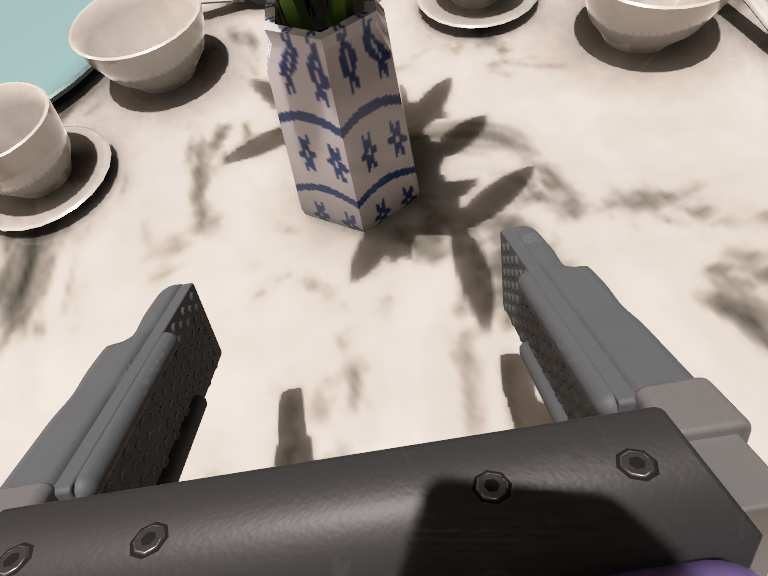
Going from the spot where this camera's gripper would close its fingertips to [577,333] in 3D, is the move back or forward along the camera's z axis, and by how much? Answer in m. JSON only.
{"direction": "back", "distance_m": 0.056}

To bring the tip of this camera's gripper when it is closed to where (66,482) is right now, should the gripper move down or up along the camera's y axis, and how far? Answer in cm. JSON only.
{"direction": "down", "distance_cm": 3.2}

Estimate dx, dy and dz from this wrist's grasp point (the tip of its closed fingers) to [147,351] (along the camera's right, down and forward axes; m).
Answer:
(-0.048, 0.014, -0.036)

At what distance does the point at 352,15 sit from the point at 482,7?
0.687ft

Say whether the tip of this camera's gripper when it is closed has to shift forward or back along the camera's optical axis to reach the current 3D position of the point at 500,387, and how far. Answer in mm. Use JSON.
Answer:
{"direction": "forward", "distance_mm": 74}

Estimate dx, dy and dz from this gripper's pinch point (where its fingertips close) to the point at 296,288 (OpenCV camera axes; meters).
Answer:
(-0.039, -0.002, 0.113)

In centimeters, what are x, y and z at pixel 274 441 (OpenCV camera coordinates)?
(-5.2, 7.3, 22.6)

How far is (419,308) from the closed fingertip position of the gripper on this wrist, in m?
0.103

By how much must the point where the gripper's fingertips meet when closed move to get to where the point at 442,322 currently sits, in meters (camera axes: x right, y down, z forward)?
(0.040, 0.016, 0.094)

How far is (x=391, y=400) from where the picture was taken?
0.230 m

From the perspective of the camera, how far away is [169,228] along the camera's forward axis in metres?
0.298

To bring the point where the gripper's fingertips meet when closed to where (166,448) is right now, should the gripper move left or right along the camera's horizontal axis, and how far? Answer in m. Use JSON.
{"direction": "left", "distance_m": 0.043}

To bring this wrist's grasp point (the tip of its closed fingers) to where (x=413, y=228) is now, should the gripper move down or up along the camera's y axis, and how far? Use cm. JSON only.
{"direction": "up", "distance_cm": 3.7}

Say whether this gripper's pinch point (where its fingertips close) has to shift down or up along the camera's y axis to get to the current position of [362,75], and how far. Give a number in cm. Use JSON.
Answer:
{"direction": "up", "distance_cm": 9.5}

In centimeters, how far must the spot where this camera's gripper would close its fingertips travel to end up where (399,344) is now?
9.6

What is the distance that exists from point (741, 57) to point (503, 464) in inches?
15.05

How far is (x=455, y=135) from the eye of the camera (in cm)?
31.1

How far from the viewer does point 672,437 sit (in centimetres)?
6.1

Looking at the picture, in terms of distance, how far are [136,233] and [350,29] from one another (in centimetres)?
19.0

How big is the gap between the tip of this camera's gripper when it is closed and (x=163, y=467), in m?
0.071
